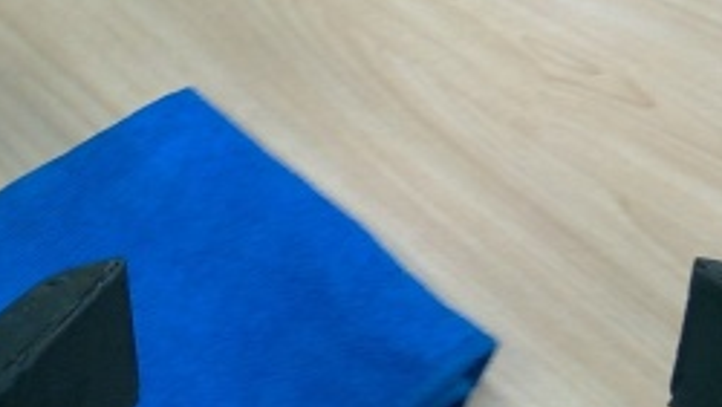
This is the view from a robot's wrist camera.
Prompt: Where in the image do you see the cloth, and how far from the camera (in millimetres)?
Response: (218, 318), 176 millimeters

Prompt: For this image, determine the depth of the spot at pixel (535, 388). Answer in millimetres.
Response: 181

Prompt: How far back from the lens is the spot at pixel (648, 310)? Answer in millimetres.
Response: 196

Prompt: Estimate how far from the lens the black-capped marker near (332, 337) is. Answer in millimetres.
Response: No black-capped marker visible

